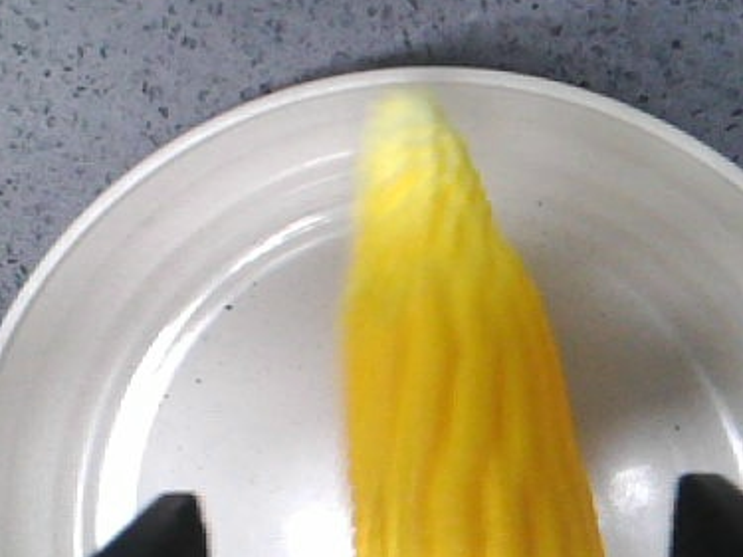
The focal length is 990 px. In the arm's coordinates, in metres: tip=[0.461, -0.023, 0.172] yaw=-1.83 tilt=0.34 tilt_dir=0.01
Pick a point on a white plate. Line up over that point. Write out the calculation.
White plate: pixel (163, 357)
Spot straight below the gripper: (454, 471)
Error right in the image ~ -0.064 m
Error up in the image ~ 0.014 m
Image right, in the arm's axes = (cos(yaw), sin(yaw)) = (cos(-1.83), sin(-1.83)) = (-0.256, -0.967)
Image up, in the arm's axes = (-sin(yaw), cos(yaw)) = (0.967, -0.256)
Move = error right * image right + error up * image up = -0.064 * (-0.256, -0.967) + 0.014 * (0.967, -0.256) = (0.030, 0.058) m
Target = tip + move = (0.461, -0.023) + (0.030, 0.058) = (0.491, 0.035) m
Distance to move = sqrt(0.030**2 + 0.058**2) = 0.065 m
Already lined up (within 0.02 m)? 0.065 >= 0.02, so no
